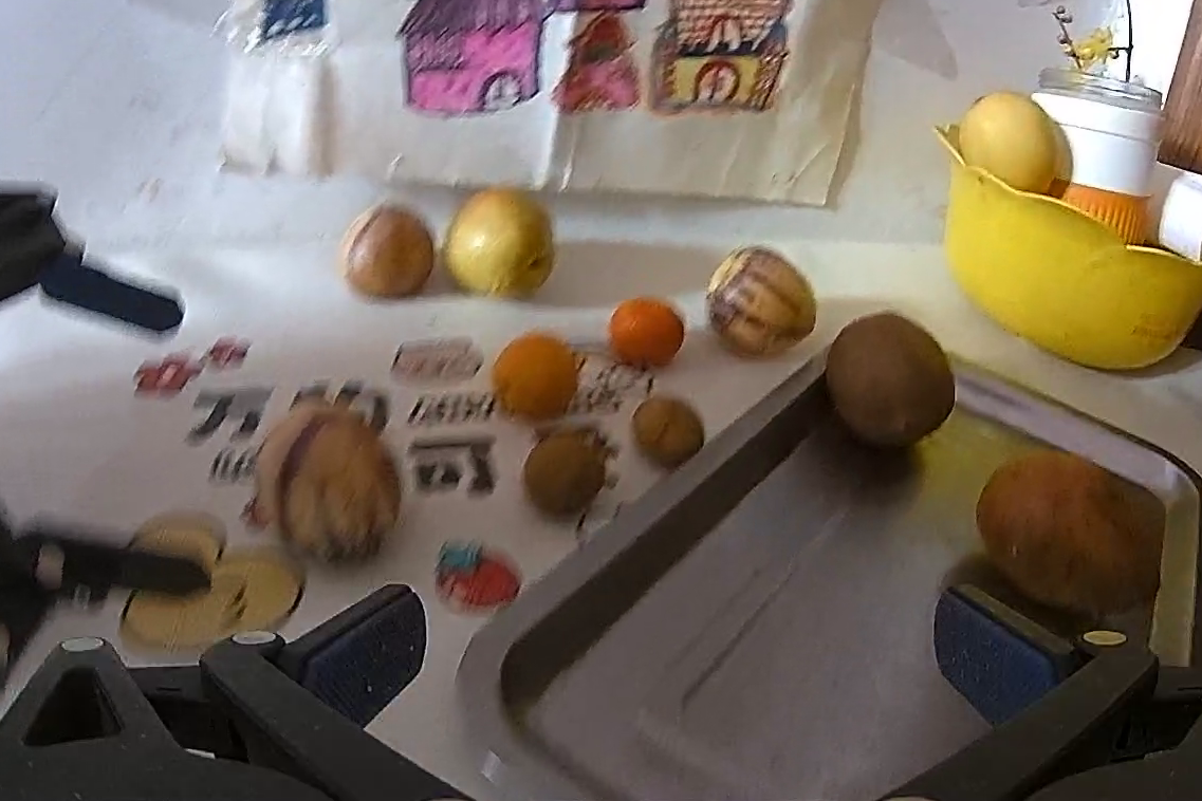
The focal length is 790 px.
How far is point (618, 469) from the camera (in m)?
0.30
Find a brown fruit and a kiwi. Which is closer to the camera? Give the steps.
Brown fruit: at (1071, 531), depth ≈ 23.9 cm
Kiwi: at (888, 380), depth ≈ 31.4 cm
Compare the depths: 23.9 < 31.4
Closer to the camera: brown fruit
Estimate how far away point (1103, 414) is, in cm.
38.7
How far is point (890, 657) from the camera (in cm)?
23.7
